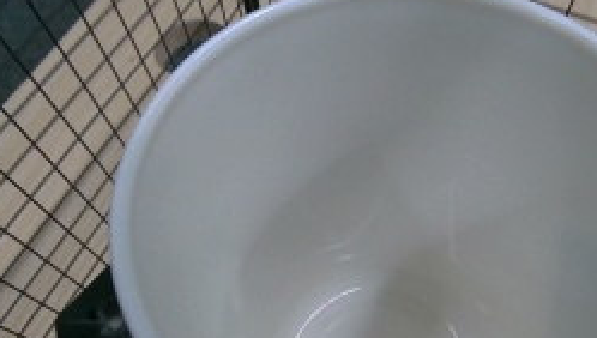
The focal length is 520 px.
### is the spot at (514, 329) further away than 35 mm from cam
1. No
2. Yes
2. Yes

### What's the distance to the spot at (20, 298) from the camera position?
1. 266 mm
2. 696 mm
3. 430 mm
1. 266 mm

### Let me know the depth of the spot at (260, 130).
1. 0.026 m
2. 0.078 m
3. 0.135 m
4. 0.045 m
2. 0.078 m

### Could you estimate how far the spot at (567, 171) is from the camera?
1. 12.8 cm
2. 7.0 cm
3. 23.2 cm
2. 7.0 cm

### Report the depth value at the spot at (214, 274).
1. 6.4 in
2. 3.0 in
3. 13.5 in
2. 3.0 in

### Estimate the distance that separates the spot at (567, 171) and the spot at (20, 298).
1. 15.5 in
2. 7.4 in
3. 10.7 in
3. 10.7 in

